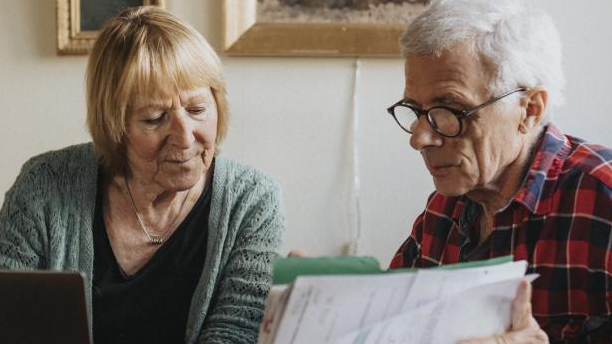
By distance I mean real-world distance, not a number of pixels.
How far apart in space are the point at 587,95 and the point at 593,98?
0.02 m

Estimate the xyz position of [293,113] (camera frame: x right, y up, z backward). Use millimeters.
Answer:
(-30, 139, -2219)

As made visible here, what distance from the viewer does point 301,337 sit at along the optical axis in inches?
33.0

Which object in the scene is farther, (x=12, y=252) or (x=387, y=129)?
(x=387, y=129)

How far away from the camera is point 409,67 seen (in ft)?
4.36

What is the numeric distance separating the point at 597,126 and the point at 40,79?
133 cm

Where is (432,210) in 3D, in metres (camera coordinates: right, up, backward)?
(0.21, -0.06, -1.54)

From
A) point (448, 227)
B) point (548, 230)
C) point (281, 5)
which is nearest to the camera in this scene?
point (548, 230)

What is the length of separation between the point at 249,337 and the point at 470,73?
0.52 meters

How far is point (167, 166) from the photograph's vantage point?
1590 millimetres

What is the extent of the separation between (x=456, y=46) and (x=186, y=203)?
1.98 feet

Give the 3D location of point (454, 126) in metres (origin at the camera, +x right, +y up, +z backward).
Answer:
(0.21, 0.06, -1.29)

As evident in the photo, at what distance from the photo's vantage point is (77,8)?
224 cm

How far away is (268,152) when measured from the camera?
2228 millimetres

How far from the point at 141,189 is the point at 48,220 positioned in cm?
17

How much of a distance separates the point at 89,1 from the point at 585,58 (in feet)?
3.86

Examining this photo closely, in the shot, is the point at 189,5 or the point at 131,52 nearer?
the point at 131,52

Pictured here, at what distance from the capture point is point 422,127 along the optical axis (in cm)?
131

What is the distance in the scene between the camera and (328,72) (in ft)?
7.25

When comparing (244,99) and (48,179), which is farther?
(244,99)

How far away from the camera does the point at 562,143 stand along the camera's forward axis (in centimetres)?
132

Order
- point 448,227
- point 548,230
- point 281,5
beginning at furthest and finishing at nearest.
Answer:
point 281,5 → point 448,227 → point 548,230

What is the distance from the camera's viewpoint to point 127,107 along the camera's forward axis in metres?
1.59
